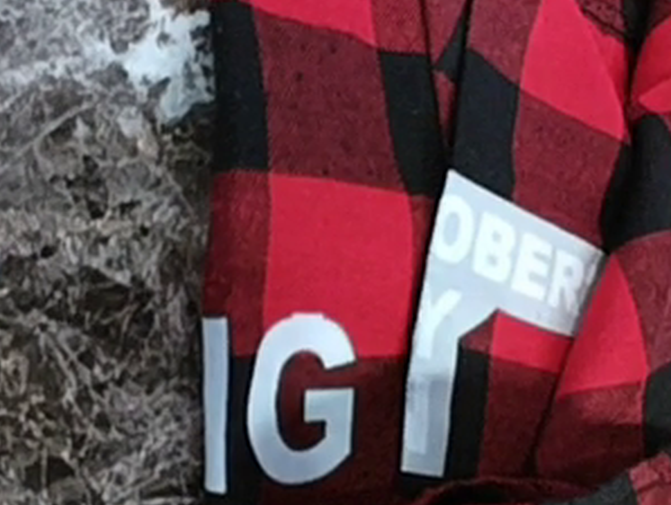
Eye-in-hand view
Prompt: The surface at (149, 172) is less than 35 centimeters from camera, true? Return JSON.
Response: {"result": true}

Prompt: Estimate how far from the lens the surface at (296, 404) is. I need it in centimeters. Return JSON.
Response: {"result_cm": 16}

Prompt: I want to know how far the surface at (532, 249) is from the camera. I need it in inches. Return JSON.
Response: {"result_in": 8}

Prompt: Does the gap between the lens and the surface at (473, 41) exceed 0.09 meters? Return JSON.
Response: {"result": true}

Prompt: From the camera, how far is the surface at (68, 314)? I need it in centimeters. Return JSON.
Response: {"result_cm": 15}

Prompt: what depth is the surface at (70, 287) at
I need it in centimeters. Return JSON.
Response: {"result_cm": 15}

